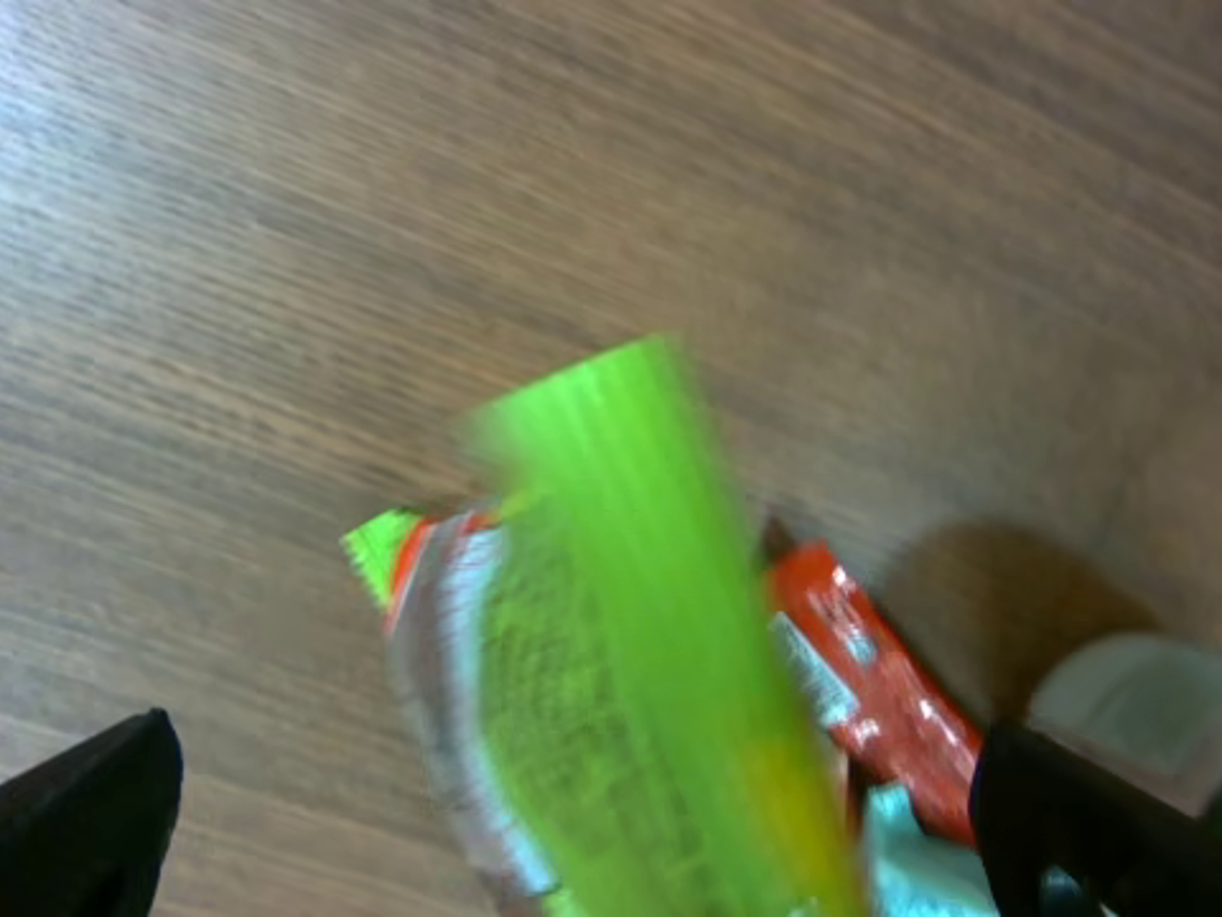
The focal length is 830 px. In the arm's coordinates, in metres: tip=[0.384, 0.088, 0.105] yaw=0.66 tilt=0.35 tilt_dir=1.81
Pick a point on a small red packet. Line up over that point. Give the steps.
Small red packet: at (884, 711)
Where the gripper would land: (508, 545)
Gap right in the image ≈ 0.093 m
Gap up in the image ≈ -0.040 m
Image right, in the arm's axes = (cos(yaw), sin(yaw)) = (cos(0.66), sin(0.66)) = (0.790, 0.613)
Image up, in the arm's axes = (-sin(yaw), cos(yaw)) = (-0.613, 0.790)
Move = gap right × image right + gap up × image up = 0.093 × (0.790, 0.613) + (-0.040) × (-0.613, 0.790) = (0.098, 0.025) m
Goal = tip + move = (0.384, 0.088) + (0.098, 0.025) = (0.482, 0.113) m
Length of the move = √(0.098² + 0.025²) = 0.101 m
Lined up before moving (within 0.02 m)? 0.101 ≥ 0.02, so no
